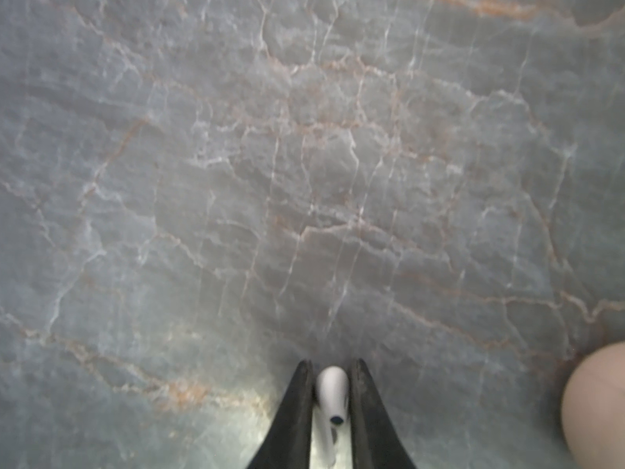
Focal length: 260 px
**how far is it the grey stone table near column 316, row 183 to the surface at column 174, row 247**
About 6.1 centimetres, straight-line.

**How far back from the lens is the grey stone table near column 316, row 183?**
It's 10.0 centimetres away.

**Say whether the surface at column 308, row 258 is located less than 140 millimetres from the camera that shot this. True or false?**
true

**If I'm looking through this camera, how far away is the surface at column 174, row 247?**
Estimated at 10.8 centimetres.

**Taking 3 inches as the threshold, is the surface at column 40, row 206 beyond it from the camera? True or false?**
true

